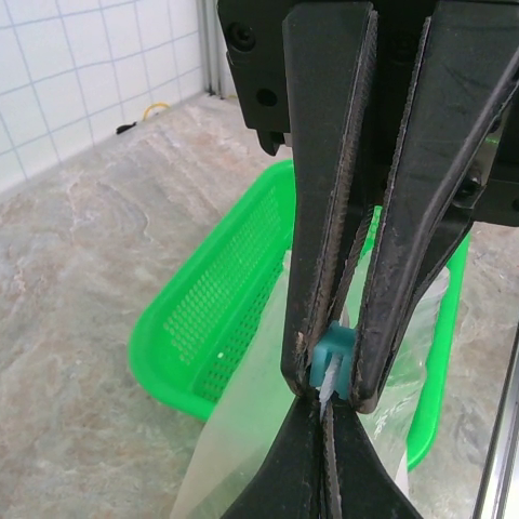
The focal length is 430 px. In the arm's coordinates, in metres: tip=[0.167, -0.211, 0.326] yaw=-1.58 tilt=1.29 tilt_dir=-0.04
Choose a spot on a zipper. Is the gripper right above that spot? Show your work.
Zipper: at (333, 349)
Spot straight below the gripper: (321, 407)
Gap right in the picture ≈ 0.000 m
Gap up in the picture ≈ 0.001 m
Picture right, in the arm's axes = (cos(yaw), sin(yaw)) = (cos(-1.58), sin(-1.58)) = (-0.009, -1.000)
Picture up, in the arm's axes = (-sin(yaw), cos(yaw)) = (1.000, -0.009)
Move = gap right * picture right + gap up * picture up = 0.000 * (-0.009, -1.000) + 0.001 * (1.000, -0.009) = (0.001, 0.000) m
Target = tip + move = (0.167, -0.211) + (0.001, 0.000) = (0.168, -0.211) m
Length of the move = sqrt(0.001^2 + 0.000^2) = 0.001 m
Lined up (within 0.02 m)? 0.001 < 0.02, so yes
